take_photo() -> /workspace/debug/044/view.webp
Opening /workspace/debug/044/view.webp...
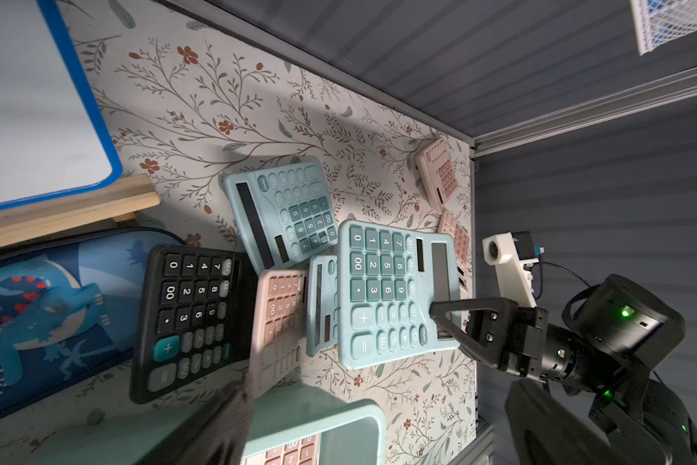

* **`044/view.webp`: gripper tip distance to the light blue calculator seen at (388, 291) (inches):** 5.7
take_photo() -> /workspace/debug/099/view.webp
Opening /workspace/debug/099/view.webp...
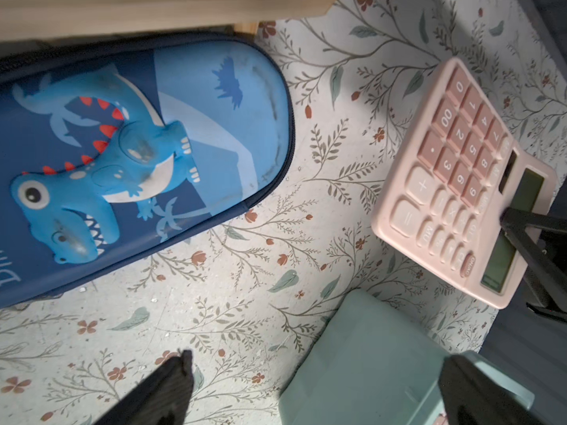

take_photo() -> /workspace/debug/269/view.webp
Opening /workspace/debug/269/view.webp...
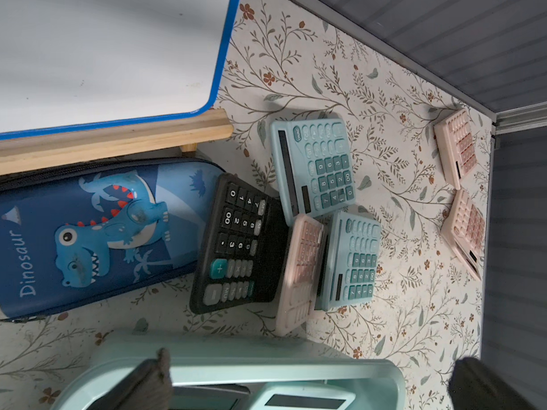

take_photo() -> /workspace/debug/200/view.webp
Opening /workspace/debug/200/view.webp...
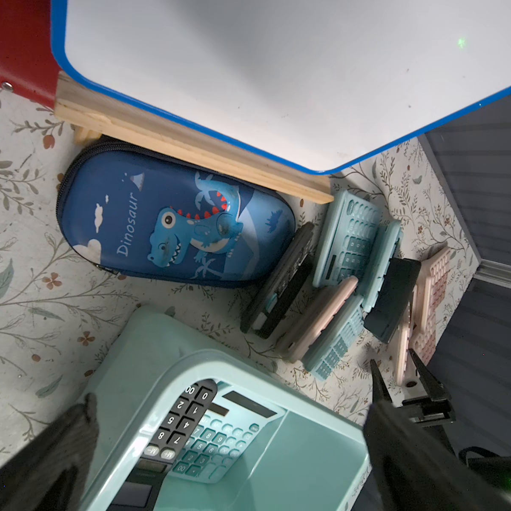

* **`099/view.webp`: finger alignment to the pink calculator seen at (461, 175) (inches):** right: 3.6 and up: 1.4
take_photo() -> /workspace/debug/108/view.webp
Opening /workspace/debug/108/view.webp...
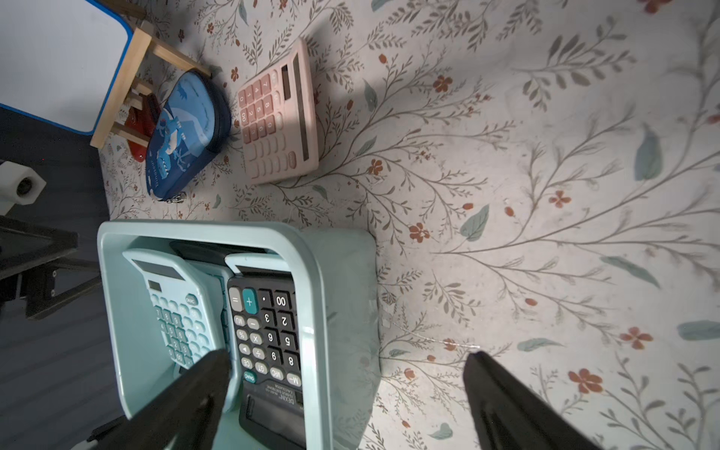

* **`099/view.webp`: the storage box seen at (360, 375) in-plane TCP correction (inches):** right: 1.8 and down: 5.8
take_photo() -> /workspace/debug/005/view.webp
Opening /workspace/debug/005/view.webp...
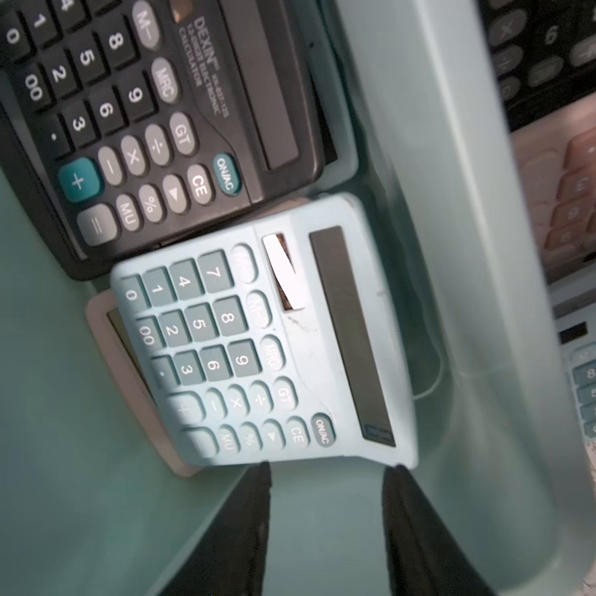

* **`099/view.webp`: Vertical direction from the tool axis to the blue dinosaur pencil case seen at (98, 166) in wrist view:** up
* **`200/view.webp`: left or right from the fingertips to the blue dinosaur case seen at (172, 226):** left
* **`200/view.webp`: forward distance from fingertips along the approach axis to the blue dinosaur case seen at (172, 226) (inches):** 6.7
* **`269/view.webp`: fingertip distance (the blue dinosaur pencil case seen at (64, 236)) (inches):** 9.6
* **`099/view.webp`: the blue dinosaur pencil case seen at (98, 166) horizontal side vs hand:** left
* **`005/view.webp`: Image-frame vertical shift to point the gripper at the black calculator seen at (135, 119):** up
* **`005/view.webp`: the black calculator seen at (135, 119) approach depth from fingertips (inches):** 4.2
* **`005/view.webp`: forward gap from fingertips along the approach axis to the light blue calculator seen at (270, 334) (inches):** 3.0
